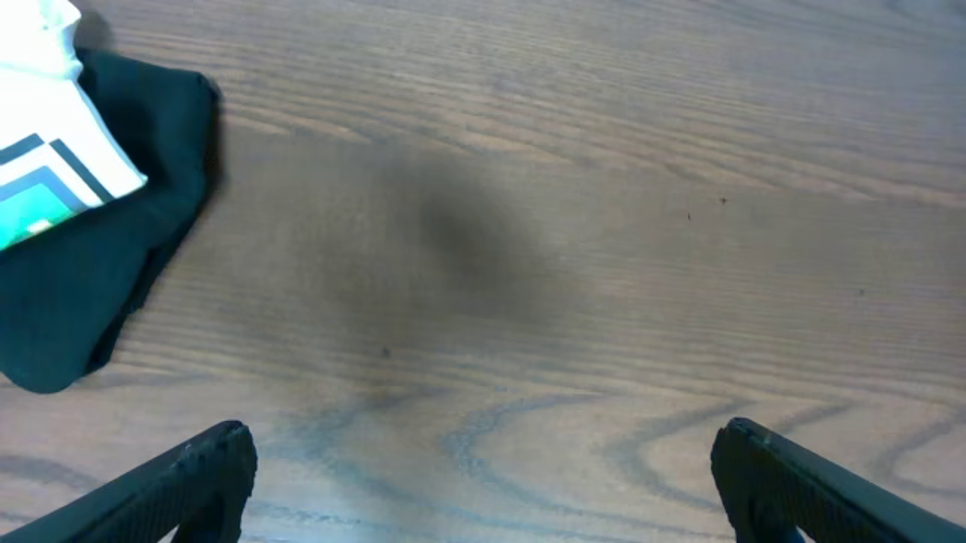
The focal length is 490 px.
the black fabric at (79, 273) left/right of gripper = left
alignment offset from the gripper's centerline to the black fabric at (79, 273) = 8.9 in to the left, then 1.9 in down
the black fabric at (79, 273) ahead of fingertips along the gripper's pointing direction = 6.7 in
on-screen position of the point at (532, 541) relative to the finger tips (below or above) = below
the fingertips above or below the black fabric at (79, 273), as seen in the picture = below
